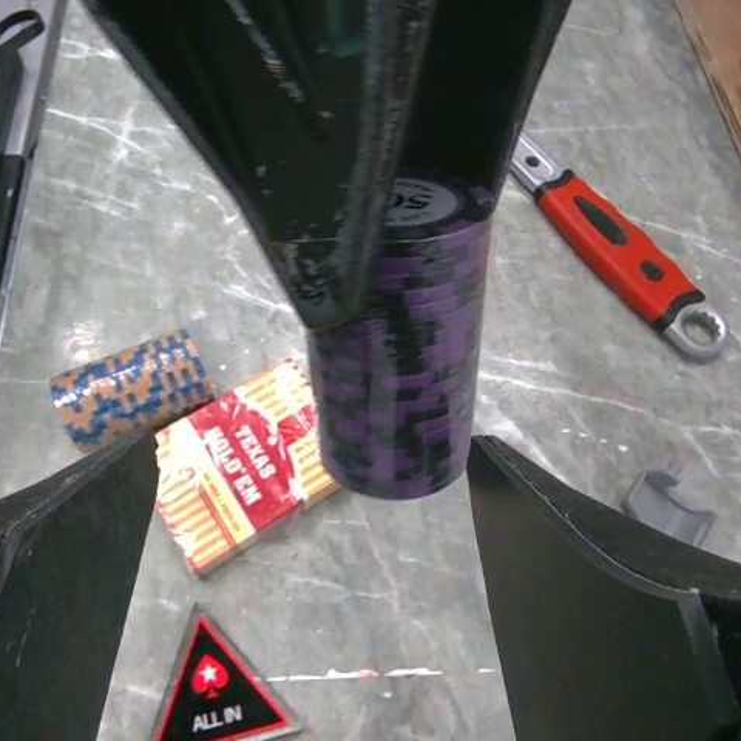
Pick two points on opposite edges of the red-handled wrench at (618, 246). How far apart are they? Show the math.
True span ≈ 3.5 cm
Endpoints: (595, 270), (637, 227)
Apparent span = sqrt((637 - 595)^2 + (270 - 227)^2) = 60 px
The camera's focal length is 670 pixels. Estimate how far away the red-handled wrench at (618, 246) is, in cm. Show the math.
Distance = focal length * true span / apparent span = 670 * 3.5 / 60 = 39.1 cm
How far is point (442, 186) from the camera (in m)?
0.140
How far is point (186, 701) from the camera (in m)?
0.280
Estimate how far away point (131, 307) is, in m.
0.364
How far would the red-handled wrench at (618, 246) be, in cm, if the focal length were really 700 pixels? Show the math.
Distance = focal length * true span / apparent span = 700 * 3.5 / 60 = 40.8 cm
